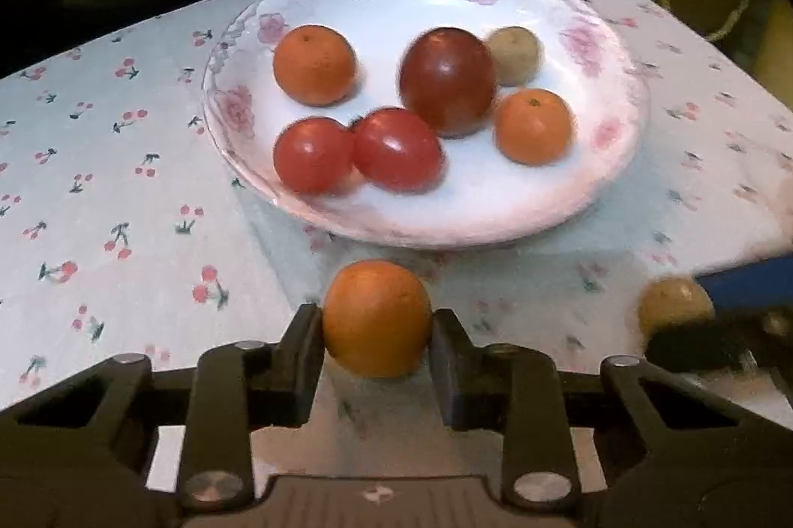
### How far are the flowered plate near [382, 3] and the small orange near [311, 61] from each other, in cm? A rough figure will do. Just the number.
8

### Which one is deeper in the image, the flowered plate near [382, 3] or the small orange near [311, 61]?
flowered plate

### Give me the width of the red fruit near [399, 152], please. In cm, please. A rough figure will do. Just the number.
3

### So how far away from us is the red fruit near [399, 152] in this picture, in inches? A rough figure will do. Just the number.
8

